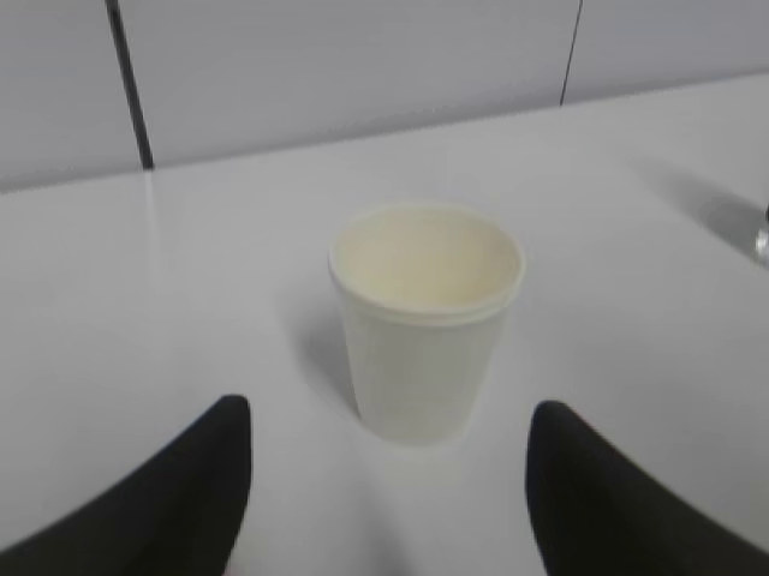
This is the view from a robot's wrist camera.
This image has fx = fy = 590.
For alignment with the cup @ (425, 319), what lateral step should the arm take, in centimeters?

1.0 cm to the right.

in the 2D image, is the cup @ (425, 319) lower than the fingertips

No.

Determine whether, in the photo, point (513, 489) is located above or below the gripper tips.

Below.

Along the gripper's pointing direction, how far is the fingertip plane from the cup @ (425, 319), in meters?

0.067 m.

